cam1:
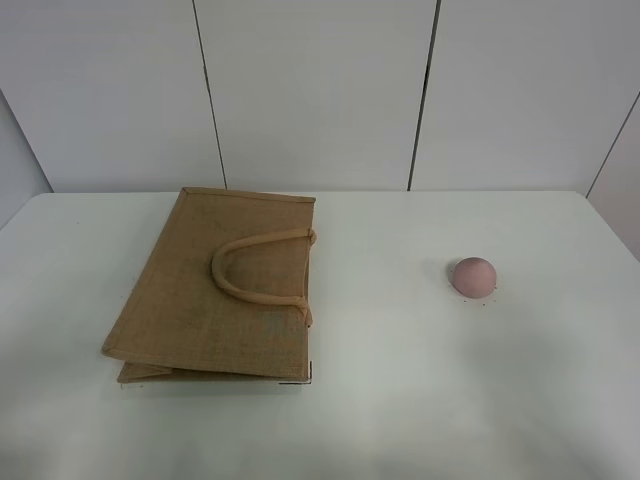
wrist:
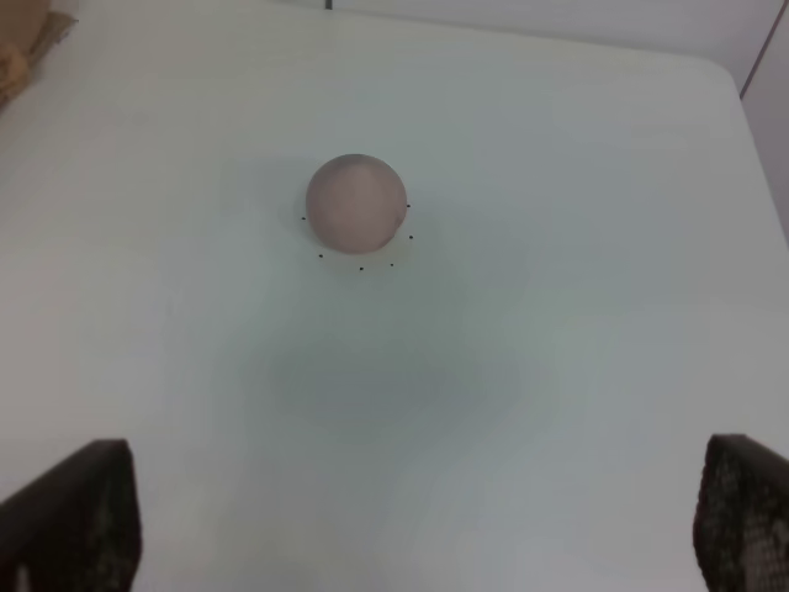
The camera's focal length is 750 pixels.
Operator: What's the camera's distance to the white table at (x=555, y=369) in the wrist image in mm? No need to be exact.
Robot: 464 mm.
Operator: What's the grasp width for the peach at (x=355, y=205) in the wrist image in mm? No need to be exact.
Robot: 65 mm.
